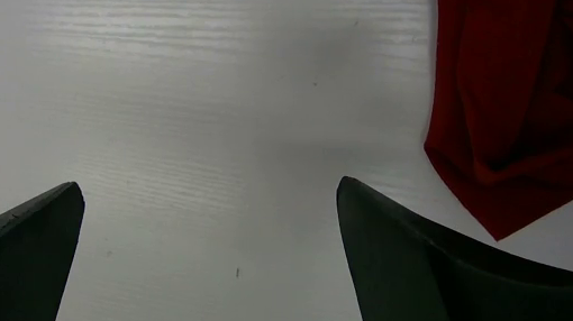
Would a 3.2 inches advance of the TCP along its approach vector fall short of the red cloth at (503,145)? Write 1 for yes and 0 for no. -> 0
